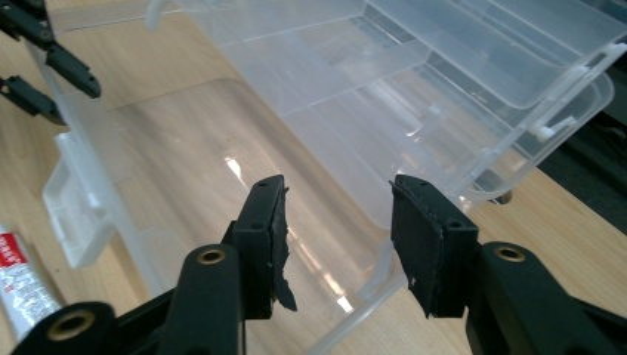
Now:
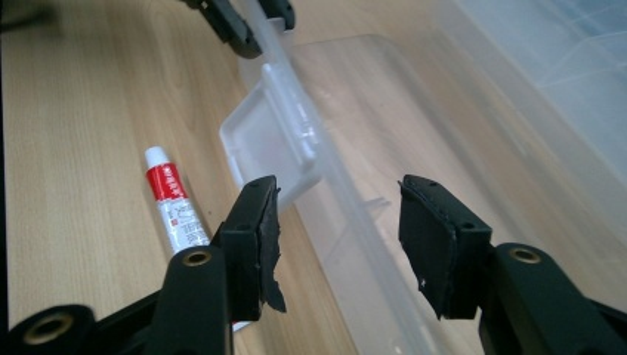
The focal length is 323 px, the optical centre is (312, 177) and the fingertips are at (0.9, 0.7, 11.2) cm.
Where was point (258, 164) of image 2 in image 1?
[85, 218]
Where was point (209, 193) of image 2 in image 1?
[56, 251]
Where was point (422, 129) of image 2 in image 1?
[267, 154]
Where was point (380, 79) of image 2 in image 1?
[228, 116]
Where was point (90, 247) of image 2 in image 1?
out of view
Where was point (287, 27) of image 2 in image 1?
[94, 95]
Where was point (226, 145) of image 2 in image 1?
[51, 207]
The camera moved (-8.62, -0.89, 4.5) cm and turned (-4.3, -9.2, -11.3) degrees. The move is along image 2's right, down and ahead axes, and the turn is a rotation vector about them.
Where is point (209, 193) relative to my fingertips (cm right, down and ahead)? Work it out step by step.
Same point in image 1: (56, 251)
Lens distortion: small
Corrected for the turn = (56, 251) rotated by (4.3, 9.2, 11.3) degrees = (127, 179)
Parallax in x = 127 - 209 = -82 px
Pixels from centre = 127 - 312 = -185 px
Depth = (focal length × move right - pixels from centre × move ahead) / parallax = (323 × (-8.62) - (-185) × 4.5) / (-82) = (-2784.26 - (-832.5)) / (-82) = -1951.76 / (-82) = 23.8 cm
Right of the camera = (x - centre x) × depth / focal length = (209 - 312) × 23.8 / 323 = -7.6 cm
Down from the camera = (y - centre y) × depth / focal length = (193 - 177) × 23.8 / 323 = 1.2 cm
Offset = (right, down, depth) - fingertips = (-7.6, 1.2, 23.8) - (0.9, 0.7, 11.2) = (-8.5, 0.5, 12.6) cm
Between the fingers? no
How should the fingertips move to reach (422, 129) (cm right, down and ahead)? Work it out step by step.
Same point in image 1: (267, 154)
Lens distortion: small
Corrected for the turn = (267, 154) rotated by (4.3, 9.2, 11.3) degrees = (326, 127)
Parallax in x = 326 - 422 = -96 px
Pixels from centre = 326 - 312 = 14 px
Depth = (focal length × move right - pixels from centre × move ahead) / parallax = (323 × (-8.62) - 14 × 4.5) / (-96) = (-2784.26 - 63) / (-96) = -2847.26 / (-96) = 29.7 cm
Right of the camera = (x - centre x) × depth / focal length = (422 - 312) × 29.7 / 323 = 10.1 cm
Down from the camera = (y - centre y) × depth / focal length = (129 - 177) × 29.7 / 323 = -4.4 cm
Offset = (right, down, depth) - fingertips = (10.1, -4.4, 29.7) - (0.9, 0.7, 11.2) = (9.2, -5.1, 18.5) cm
Between the fingers? no
